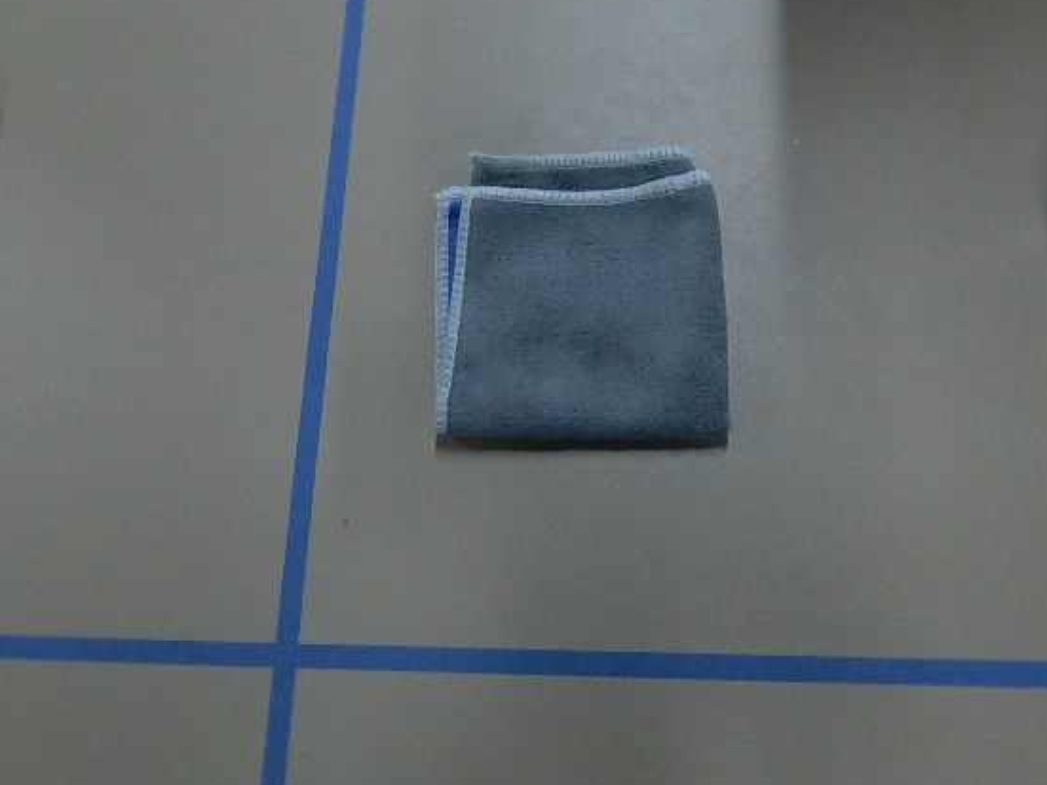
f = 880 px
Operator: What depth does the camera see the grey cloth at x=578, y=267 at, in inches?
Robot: About 15.4 in from the camera.
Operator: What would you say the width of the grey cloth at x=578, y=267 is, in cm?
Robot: Probably around 12.6 cm.
